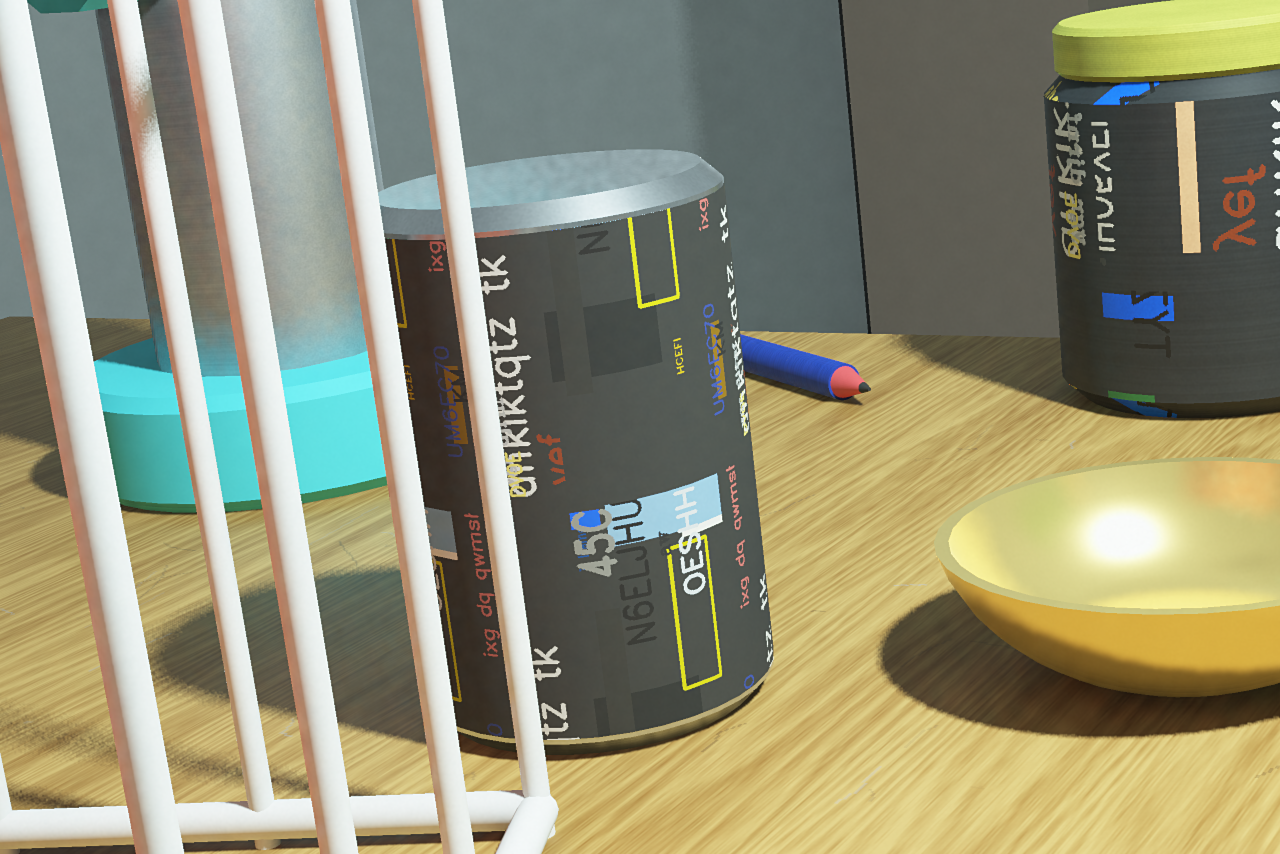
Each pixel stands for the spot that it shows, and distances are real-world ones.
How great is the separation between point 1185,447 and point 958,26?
1.498 m

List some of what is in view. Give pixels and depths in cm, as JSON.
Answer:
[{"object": "can", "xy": [591, 444], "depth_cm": 40.3}]

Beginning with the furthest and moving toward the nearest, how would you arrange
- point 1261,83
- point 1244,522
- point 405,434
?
point 1261,83 → point 1244,522 → point 405,434

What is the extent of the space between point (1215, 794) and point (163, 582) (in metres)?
0.297

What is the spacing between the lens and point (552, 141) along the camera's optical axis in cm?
373.2

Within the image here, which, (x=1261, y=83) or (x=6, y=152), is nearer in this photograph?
(x=6, y=152)

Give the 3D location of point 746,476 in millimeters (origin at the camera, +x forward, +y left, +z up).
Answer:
(430, -21, -10)

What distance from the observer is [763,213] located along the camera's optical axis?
3885 mm

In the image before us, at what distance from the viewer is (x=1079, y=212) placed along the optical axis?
1.986 feet

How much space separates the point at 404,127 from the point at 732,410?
10.786 feet

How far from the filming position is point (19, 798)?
1.424ft

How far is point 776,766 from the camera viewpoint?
1.334 feet

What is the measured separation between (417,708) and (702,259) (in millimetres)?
119

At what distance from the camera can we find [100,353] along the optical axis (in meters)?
0.882

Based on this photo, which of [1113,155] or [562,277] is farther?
[1113,155]

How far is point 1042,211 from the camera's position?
6.637 ft

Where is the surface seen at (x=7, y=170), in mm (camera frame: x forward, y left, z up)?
(204, 60, 25)

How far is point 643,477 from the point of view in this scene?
1.336 ft
